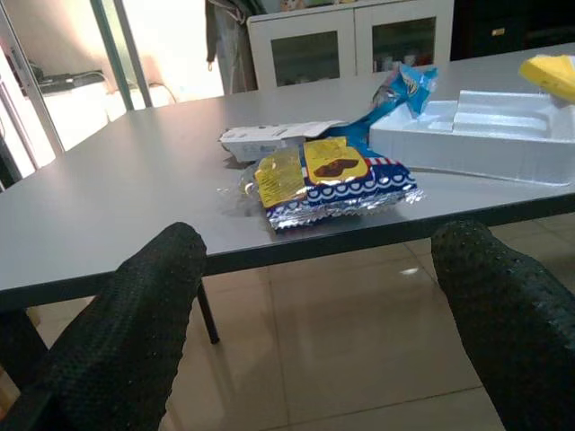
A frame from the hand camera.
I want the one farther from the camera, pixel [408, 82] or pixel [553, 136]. pixel [408, 82]
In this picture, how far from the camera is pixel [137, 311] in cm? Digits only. 6.5
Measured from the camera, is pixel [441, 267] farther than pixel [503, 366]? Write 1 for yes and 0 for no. 1
